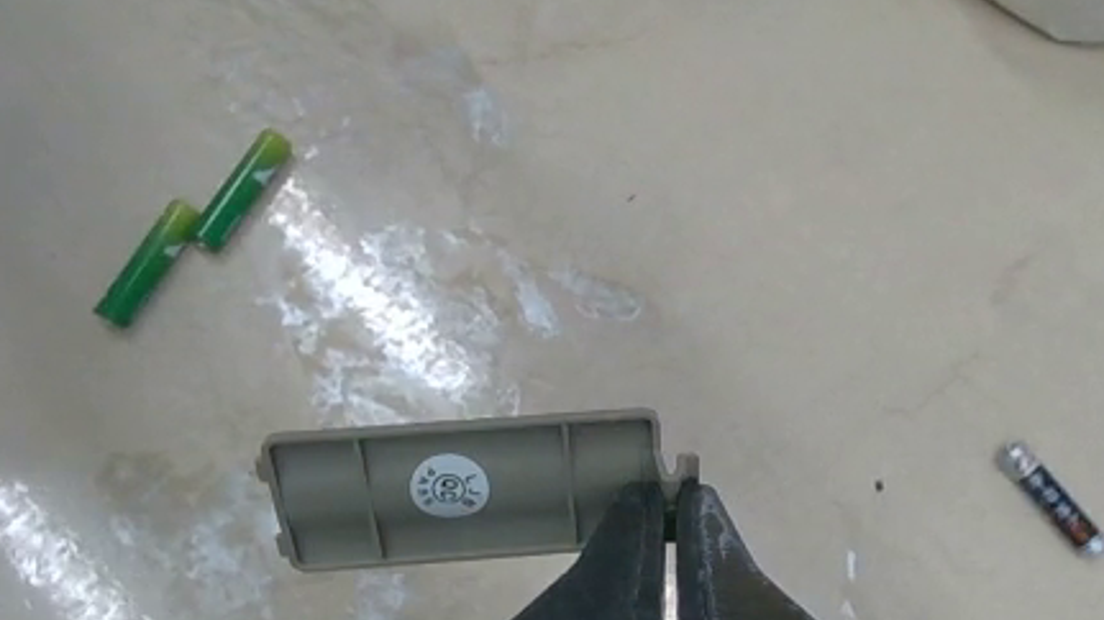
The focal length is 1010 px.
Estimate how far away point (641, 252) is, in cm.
33.5
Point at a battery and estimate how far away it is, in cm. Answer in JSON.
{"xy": [167, 239], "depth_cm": 30.7}
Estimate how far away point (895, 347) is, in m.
0.337
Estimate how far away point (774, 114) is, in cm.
35.5
